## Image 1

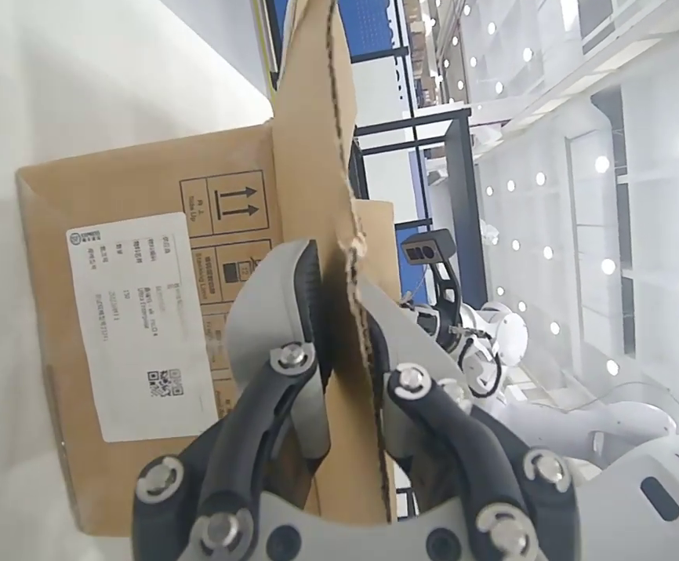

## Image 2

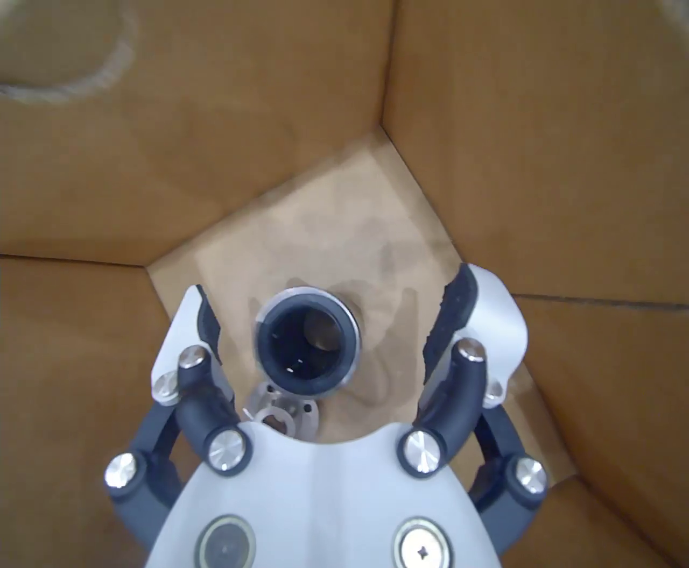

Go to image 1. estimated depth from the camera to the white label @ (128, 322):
0.22 m
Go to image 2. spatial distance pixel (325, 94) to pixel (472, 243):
0.12 m
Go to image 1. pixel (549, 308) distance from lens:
6.45 m
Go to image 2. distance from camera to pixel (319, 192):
0.19 m
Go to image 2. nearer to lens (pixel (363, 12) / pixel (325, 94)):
pixel (363, 12)
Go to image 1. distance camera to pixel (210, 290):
0.22 m
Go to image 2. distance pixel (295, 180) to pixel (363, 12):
0.11 m
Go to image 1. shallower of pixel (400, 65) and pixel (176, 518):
pixel (176, 518)
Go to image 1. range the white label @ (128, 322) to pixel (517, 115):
6.55 m
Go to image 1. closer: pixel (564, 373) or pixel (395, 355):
pixel (395, 355)
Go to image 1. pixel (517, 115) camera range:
5.53 m
